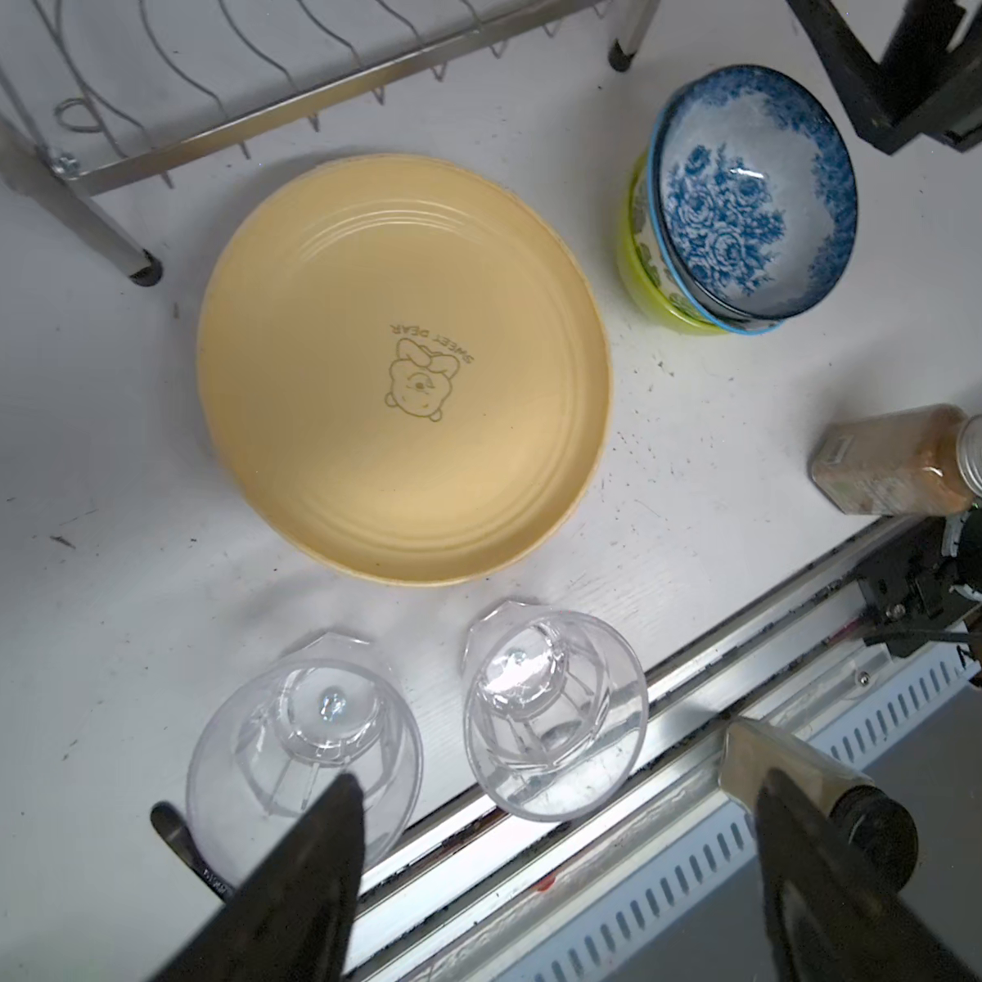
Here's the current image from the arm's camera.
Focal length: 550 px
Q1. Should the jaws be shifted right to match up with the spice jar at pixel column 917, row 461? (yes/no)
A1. Yes

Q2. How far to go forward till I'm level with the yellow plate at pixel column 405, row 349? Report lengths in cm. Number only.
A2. 22.9

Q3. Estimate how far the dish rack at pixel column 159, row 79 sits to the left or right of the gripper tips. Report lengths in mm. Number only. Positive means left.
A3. 204

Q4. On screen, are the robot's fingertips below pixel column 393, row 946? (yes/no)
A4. No

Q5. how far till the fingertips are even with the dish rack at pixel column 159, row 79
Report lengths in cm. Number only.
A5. 28.7

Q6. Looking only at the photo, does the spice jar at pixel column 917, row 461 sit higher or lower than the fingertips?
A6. Higher

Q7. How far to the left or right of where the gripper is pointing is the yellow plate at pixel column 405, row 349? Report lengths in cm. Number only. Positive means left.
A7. 7.7

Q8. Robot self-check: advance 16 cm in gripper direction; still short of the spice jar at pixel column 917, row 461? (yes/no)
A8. Yes

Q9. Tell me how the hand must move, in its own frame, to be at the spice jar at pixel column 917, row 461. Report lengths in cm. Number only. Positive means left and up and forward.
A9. (-20.7, -4.4, 21.9)

